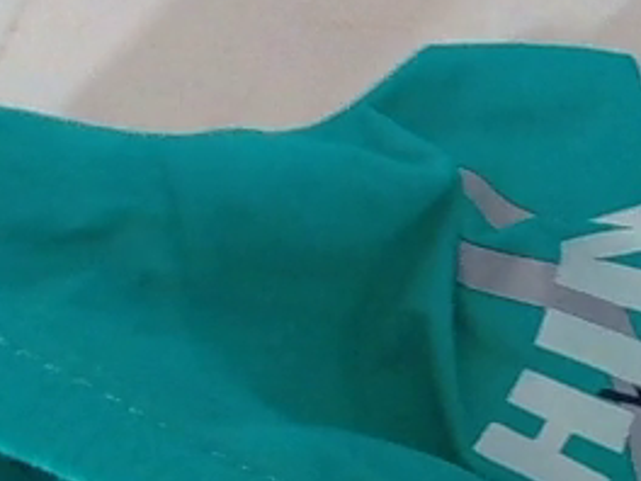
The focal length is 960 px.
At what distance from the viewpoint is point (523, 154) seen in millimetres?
281

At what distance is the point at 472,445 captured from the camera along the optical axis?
249 millimetres

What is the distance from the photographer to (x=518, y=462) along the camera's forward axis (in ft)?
0.799

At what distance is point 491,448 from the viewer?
248 mm

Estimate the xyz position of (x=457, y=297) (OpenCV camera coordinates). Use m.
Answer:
(0.038, 0.016, 0.265)

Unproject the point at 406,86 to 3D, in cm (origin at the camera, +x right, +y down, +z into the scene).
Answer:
(2.7, -4.8, 29.8)

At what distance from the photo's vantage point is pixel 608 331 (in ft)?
0.780

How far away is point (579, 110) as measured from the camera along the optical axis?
0.917 ft

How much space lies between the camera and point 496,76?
0.291m

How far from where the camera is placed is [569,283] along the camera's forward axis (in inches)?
9.75

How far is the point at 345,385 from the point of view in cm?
23.0
